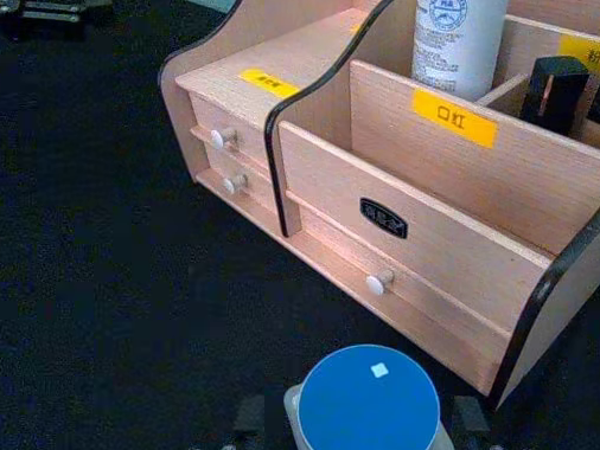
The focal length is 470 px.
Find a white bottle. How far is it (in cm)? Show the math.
Pixel: (460, 11)
Opposite edges: (415, 34), (499, 40)
Span in the image = √((499 - 415)² + (40 - 34)²) = 84 px
Actual span ≈ 4.2 cm
Depth = focal length × actual span / span in the image = 470 × 4.2 / 84 = 23.5 cm
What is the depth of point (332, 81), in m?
0.27
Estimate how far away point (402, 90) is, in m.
0.25
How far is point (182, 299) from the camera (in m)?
0.29
